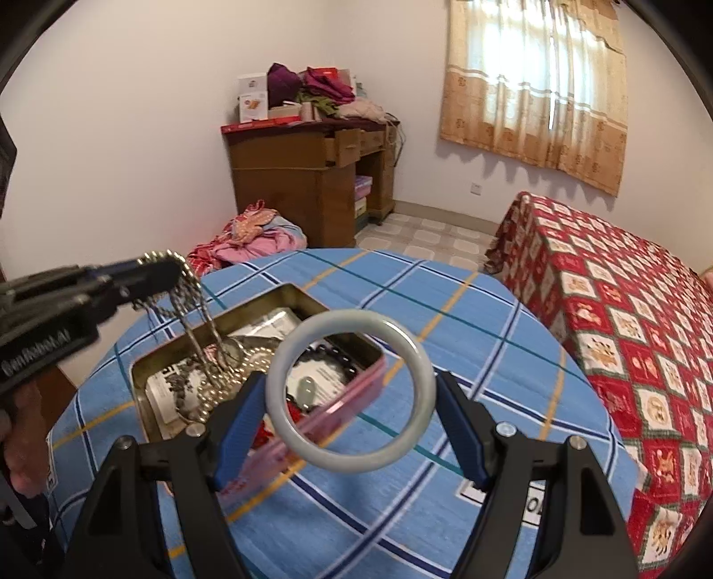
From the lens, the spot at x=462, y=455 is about 7.4 centimetres away.
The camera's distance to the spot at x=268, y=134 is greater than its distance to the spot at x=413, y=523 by 88.5 centimetres.
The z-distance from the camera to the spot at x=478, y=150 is 161.4 centimetres.
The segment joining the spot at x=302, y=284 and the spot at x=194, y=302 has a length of 20.7 centimetres.
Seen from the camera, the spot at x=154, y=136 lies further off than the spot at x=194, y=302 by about 60.2 centimetres.
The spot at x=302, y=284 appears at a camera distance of 34.9 centimetres.
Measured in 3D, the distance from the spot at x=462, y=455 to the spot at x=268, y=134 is 131.7 centimetres.
